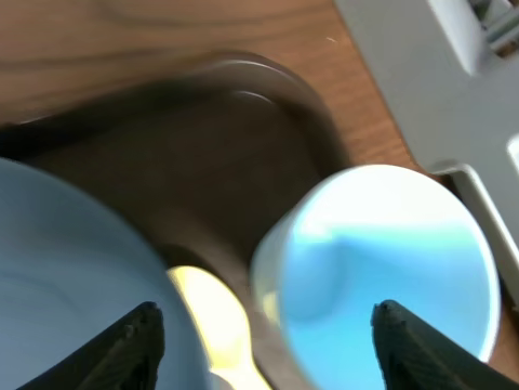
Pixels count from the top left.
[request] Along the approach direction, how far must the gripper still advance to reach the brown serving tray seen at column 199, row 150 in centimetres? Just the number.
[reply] 11.0
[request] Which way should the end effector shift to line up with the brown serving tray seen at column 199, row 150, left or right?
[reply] left
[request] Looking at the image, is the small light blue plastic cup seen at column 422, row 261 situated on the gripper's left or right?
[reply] right
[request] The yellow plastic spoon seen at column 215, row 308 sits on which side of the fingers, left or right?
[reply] left
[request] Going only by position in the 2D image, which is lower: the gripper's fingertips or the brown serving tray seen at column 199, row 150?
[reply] the gripper's fingertips
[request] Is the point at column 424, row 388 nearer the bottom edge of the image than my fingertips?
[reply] yes
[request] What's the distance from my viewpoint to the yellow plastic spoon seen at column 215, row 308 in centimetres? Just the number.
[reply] 17.5
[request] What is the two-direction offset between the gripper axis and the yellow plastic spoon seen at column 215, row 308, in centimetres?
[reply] left 2.4 and down 5.5
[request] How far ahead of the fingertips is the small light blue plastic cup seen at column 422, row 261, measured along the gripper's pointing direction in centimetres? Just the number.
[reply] 3.4
